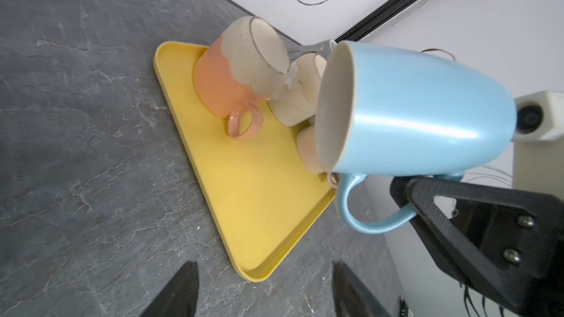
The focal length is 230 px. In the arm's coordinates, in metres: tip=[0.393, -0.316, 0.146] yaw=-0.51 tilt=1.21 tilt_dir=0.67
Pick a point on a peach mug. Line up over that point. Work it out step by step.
Peach mug: pixel (223, 85)
Going straight down, the gripper lands at: (130, 287)
Offset right in the picture ~ 0.028 m
Offset up in the picture ~ 0.183 m
Picture right, in the arm's axes = (cos(yaw), sin(yaw)) = (cos(-0.51), sin(-0.51)) = (0.873, -0.488)
Picture up, in the arm's axes = (-sin(yaw), cos(yaw)) = (0.488, 0.873)
Move = offset right * picture right + offset up * picture up = 0.028 * (0.873, -0.488) + 0.183 * (0.488, 0.873) = (0.114, 0.146) m
Goal = tip + move = (0.393, -0.316) + (0.114, 0.146) = (0.507, -0.170) m
Length of the move = sqrt(0.114**2 + 0.146**2) = 0.185 m
Lined up before moving (within 0.02 m)? 0.185 >= 0.02, so no
